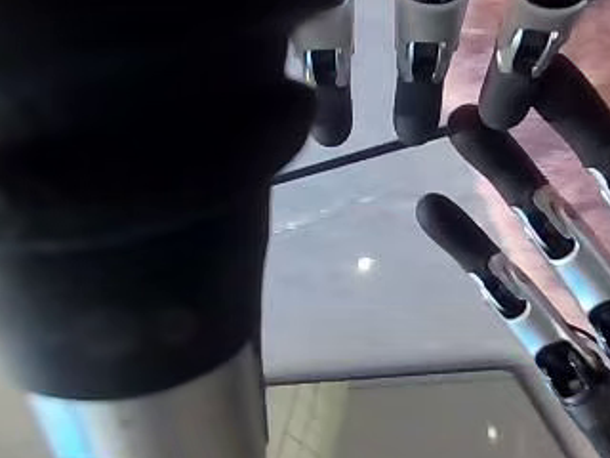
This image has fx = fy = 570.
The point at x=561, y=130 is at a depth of 17.9 centimeters.
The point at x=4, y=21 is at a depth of 5.4 centimeters.
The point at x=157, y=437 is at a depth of 8.1 centimeters.
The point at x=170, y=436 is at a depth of 8.1 centimeters.
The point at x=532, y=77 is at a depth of 17.0 centimeters.
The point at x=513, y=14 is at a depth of 15.7 centimeters.
